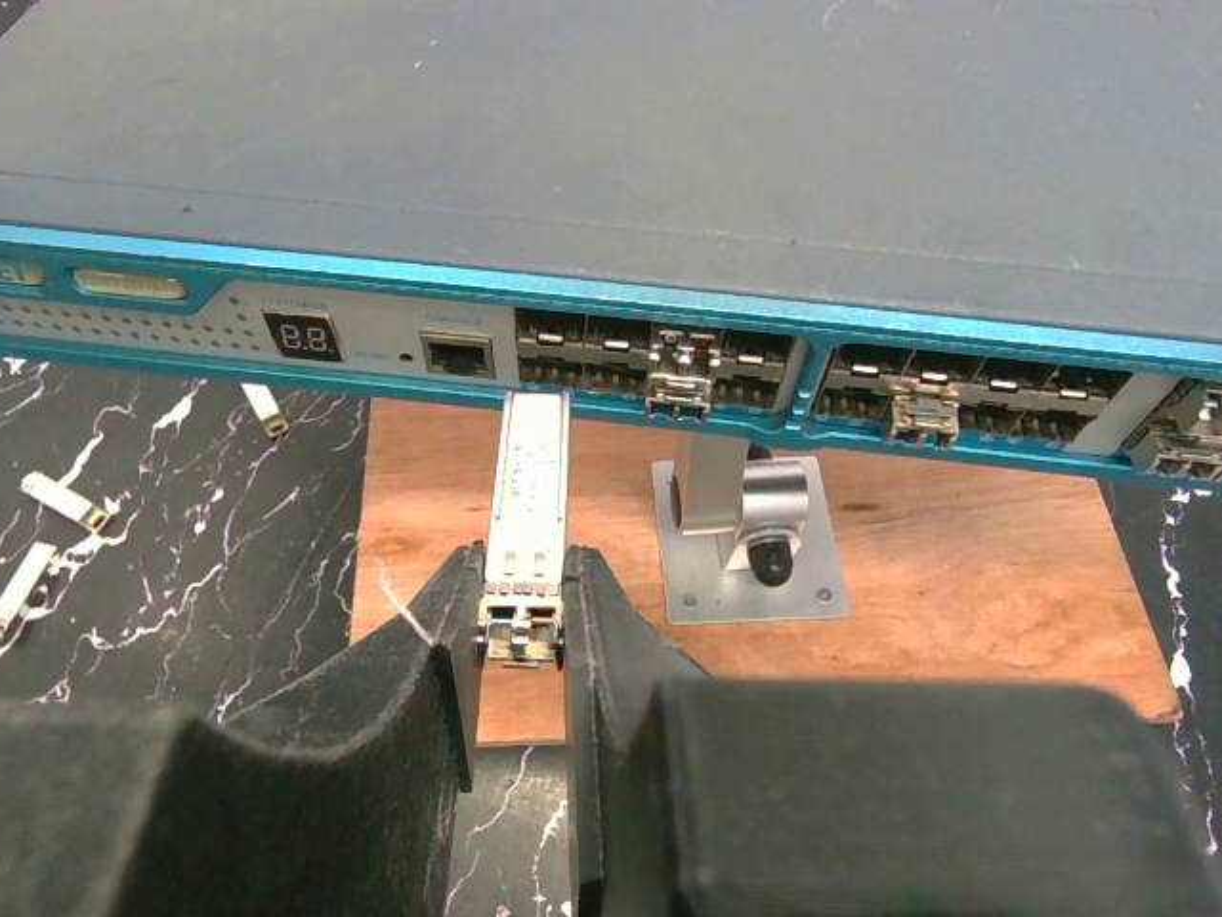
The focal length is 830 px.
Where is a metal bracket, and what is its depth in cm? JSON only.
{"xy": [730, 501], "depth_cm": 40.5}
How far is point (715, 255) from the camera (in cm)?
16.6
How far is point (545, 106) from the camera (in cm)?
19.5
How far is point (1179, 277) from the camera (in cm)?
16.1
